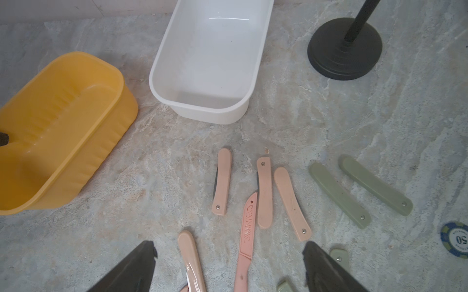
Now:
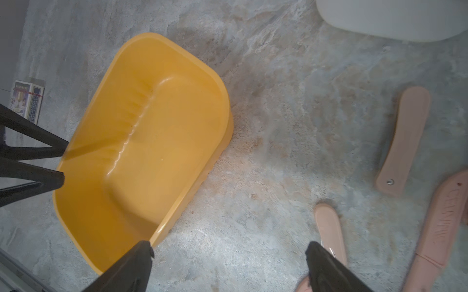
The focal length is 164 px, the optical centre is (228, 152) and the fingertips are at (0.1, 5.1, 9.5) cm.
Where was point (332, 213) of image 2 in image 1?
[188, 236]
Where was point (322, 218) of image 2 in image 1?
[182, 242]
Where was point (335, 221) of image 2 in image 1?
[191, 242]
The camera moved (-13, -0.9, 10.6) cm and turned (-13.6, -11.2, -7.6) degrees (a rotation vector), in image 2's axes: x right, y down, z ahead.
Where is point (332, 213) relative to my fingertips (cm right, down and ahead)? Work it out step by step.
Same point in image 1: (188, 236)
Lens distortion: small
Without the rotation = (188, 236) rotated by (13.6, 11.2, 7.6) degrees = (216, 186)
Disparity in x = 216 - 332 = -116 px
Pixels from centre = 216 - 228 = -12 px
Depth = (focal length · move right - pixels from centre · move ahead) / disparity = (164 · (-13) - (-12) · 10.6) / (-116) = (-2132 - (-127.2)) / (-116) = -2004.8 / (-116) = 17.3 cm
Right of the camera ≈ 11.1 cm
Down from the camera ≈ 6.0 cm
From the fingertips = (right, down, depth) - fingertips = (11.1, 6.0, 17.3) - (0.1, 5.1, 9.5) = (11.0, 0.9, 7.8) cm
Between the fingers? no
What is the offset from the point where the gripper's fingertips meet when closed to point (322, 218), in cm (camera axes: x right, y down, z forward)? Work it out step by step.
Same point in image 1: (182, 242)
Lens distortion: small
Without the rotation = (182, 242) rotated by (13.6, 11.2, 7.6) degrees = (210, 190)
Disparity in x = 210 - 322 = -112 px
Pixels from centre = 210 - 228 = -18 px
Depth = (focal length · move right - pixels from centre · move ahead) / disparity = (164 · (-13) - (-18) · 10.6) / (-112) = (-2132 - (-190.8)) / (-112) = -1941.2 / (-112) = 17.3 cm
Right of the camera ≈ 10.0 cm
Down from the camera ≈ 6.5 cm
From the fingertips = (right, down, depth) - fingertips = (10.0, 6.5, 17.3) - (0.1, 5.1, 9.5) = (9.9, 1.4, 7.8) cm
Between the fingers? no
